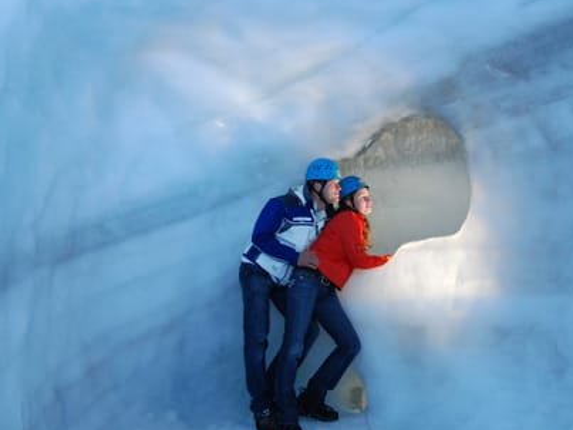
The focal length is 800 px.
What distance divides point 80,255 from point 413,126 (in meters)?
1.50

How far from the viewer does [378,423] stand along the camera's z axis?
10.0ft

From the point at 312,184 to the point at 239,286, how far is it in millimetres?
580

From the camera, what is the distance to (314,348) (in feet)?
10.9

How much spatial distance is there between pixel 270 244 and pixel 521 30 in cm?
122

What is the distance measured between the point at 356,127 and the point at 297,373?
1.07 metres

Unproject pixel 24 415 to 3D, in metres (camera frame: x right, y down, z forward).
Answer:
(-0.88, 0.67, 2.66)

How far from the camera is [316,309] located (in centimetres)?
306

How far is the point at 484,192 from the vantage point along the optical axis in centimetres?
307

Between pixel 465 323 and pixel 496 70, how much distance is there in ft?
3.17

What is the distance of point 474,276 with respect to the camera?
3027 mm

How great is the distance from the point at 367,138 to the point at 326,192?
494mm

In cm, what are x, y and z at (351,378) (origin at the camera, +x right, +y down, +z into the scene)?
(27, 68, 332)

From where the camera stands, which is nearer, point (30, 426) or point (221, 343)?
point (30, 426)

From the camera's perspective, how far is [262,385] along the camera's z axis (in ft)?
9.64

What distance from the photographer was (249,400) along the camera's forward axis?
3.32 metres

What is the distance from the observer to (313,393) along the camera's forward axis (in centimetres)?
307

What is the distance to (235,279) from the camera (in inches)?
132

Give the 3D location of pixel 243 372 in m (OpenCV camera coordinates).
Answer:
(-0.18, 0.66, 3.35)

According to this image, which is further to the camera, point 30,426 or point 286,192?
point 286,192

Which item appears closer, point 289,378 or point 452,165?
point 289,378
